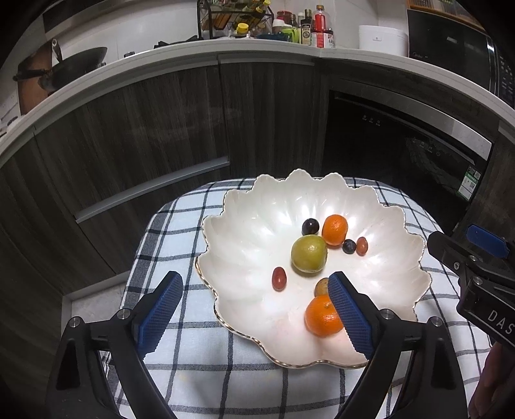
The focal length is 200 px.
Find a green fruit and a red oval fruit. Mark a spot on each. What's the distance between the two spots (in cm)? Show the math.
Green fruit: pixel (310, 249), depth ≈ 22.3 cm
Red oval fruit: pixel (279, 275), depth ≈ 23.1 cm
Difference in the image plane ≈ 4.7 cm
Depth difference = 23.1 − 22.3 = 0.8 cm
Straight-line distance = √(difference in the image plane² + depth difference²) = √(4.7² + 0.8²) = 4.8 cm
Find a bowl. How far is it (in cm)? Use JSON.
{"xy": [256, 228], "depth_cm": 29.3}
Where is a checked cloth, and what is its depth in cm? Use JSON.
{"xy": [208, 371], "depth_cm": 16.2}
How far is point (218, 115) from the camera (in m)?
0.536
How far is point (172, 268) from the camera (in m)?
0.261
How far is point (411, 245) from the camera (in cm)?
20.5
